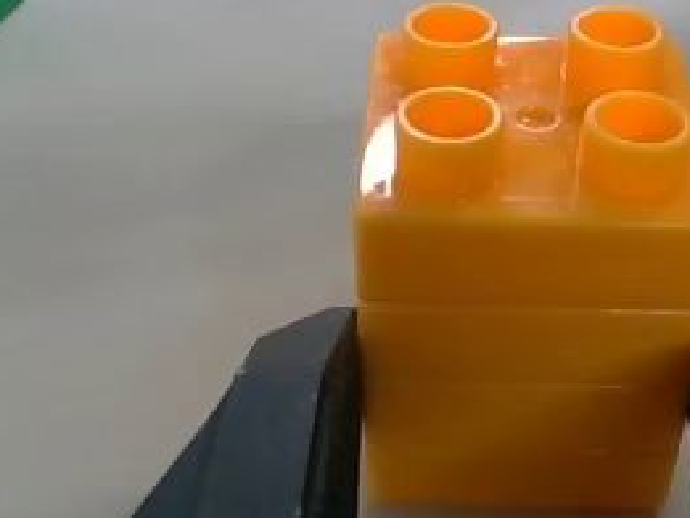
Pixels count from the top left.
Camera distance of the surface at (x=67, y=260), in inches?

6 inches.

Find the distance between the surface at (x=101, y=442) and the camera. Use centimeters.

12 centimeters.

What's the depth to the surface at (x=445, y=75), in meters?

0.10 meters.

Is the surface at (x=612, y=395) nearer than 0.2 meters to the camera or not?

Yep.

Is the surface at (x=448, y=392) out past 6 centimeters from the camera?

Yep.

